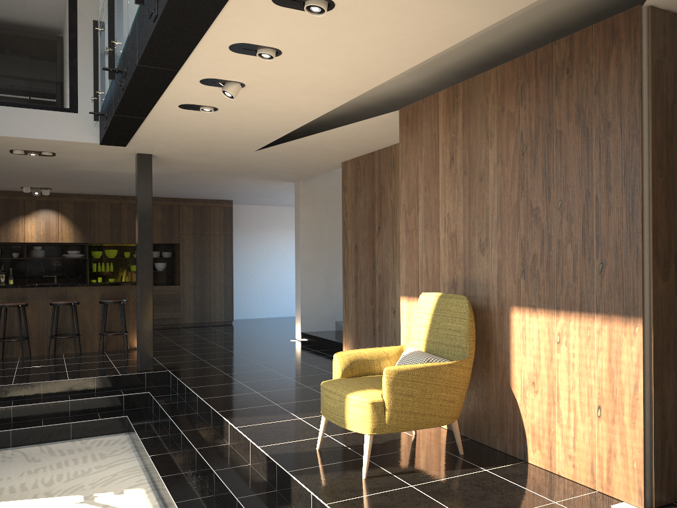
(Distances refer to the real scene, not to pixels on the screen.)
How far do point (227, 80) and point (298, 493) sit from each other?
2.93m

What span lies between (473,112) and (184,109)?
2.53 metres

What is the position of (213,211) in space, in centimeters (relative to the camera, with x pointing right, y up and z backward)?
(-269, 109, -1260)

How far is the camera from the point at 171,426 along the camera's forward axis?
5694 mm

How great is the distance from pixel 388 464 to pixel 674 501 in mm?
1640

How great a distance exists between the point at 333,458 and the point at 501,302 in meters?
1.57

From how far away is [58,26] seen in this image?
87.0ft

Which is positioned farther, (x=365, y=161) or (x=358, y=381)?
(x=365, y=161)

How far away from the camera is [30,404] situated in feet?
20.8

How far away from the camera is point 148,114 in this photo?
17.3ft

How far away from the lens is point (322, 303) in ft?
32.8

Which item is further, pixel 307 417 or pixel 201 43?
pixel 307 417

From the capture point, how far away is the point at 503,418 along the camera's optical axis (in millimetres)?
4068

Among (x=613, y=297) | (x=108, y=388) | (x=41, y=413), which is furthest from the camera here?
(x=108, y=388)

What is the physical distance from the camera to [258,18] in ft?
10.7

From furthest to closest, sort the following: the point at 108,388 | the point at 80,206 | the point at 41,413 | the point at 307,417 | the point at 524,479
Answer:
the point at 80,206 → the point at 108,388 → the point at 41,413 → the point at 307,417 → the point at 524,479

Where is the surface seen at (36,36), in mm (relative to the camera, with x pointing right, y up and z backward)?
(-13485, 10092, -26193)

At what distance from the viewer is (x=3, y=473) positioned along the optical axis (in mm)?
5277

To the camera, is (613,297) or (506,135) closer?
(613,297)

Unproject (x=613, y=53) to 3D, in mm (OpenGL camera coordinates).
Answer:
(1530, 1162, -3266)

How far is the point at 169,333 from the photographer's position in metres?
11.2

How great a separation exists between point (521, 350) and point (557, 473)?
79cm

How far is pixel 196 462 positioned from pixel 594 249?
3437 millimetres
